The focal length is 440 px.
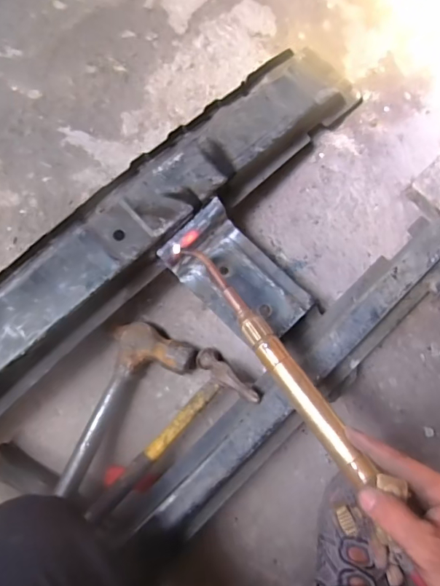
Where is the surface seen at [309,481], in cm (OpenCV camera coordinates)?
(11.6, 24.4, 57.5)

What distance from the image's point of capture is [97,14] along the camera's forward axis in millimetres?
670

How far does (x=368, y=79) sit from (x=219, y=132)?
276 mm

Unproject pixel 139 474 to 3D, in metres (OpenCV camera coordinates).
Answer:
(-0.095, 0.215, 0.522)

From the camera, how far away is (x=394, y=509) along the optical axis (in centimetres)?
32.6

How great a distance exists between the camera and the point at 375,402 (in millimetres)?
595

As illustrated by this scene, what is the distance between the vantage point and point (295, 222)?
628mm

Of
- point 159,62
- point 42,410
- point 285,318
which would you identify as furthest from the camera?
point 159,62

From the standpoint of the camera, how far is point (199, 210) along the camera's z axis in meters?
0.53

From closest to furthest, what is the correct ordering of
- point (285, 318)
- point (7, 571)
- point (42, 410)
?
point (7, 571) → point (285, 318) → point (42, 410)

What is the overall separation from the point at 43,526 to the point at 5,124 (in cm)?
54.0

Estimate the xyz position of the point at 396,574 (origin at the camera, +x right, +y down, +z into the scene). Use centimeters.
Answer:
(14.0, 22.4, 35.4)

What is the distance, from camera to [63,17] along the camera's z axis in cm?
66.7

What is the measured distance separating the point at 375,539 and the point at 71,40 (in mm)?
738

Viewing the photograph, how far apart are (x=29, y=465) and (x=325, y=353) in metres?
0.39

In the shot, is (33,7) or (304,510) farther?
(33,7)

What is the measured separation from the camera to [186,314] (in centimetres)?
60.4

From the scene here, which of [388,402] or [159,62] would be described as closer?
[388,402]

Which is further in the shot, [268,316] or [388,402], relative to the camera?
[388,402]

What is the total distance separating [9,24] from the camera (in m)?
0.66

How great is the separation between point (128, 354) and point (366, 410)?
321mm

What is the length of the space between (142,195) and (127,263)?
84 millimetres

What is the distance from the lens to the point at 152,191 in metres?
0.52
